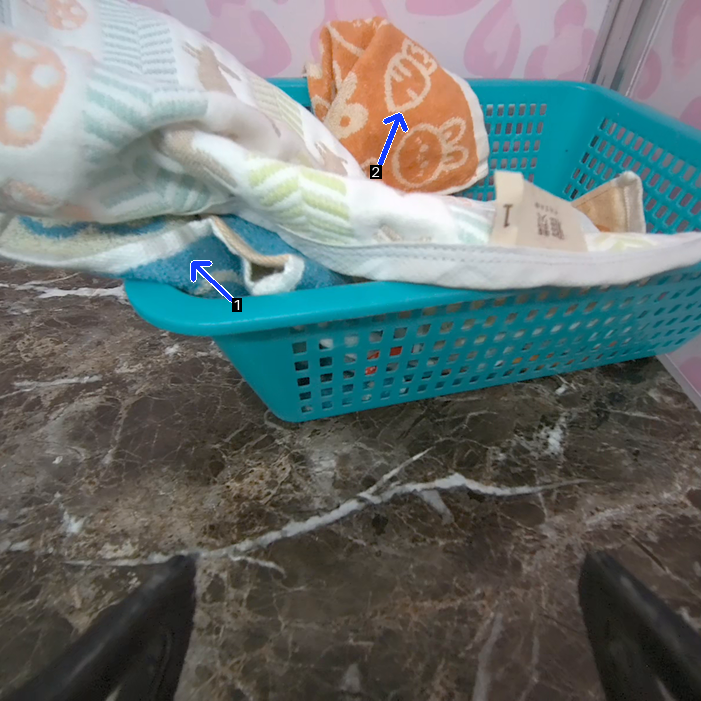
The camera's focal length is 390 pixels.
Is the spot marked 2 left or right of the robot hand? right
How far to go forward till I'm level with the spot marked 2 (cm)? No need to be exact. 28
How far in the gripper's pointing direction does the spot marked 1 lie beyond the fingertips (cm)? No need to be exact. 7
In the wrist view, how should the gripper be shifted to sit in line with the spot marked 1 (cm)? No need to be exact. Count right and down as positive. (-6, -5)
